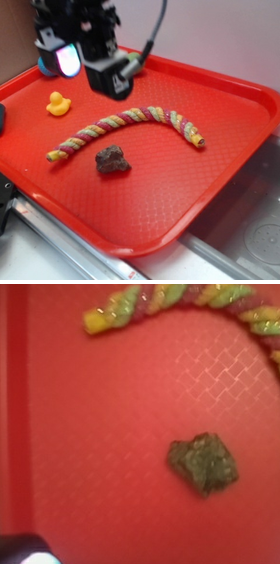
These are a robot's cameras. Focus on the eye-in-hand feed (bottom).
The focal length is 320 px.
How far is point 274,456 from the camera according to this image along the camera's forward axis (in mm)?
168

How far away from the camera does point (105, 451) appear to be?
0.183m

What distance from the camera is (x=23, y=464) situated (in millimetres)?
185

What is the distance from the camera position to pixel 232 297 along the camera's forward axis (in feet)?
0.537

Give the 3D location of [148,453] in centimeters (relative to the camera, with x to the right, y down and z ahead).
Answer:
(0.5, 1.7, 18.0)

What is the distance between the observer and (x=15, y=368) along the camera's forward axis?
0.182m

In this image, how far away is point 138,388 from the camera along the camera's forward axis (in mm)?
181

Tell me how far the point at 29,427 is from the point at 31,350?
0.044m

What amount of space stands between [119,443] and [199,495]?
54mm

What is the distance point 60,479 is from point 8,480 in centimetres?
2.8

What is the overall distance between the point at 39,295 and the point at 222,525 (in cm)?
16.9

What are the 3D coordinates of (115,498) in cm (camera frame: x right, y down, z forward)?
(-1.5, 4.2, 18.2)

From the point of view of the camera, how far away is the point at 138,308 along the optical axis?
17.5cm

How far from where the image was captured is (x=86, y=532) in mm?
184

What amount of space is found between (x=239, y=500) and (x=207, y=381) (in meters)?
0.069

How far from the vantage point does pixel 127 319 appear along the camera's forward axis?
6.96 inches

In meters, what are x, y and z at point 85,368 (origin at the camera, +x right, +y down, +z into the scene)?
(-0.031, -0.031, 0.186)

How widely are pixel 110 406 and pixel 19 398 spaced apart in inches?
1.98
